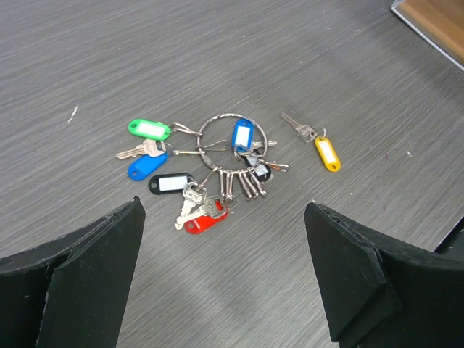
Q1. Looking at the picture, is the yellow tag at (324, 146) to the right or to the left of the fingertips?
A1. right

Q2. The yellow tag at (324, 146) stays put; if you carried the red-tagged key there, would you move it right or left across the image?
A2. right

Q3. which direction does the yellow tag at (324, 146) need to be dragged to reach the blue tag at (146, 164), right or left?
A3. left

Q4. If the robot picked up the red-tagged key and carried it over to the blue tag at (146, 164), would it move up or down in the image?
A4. up

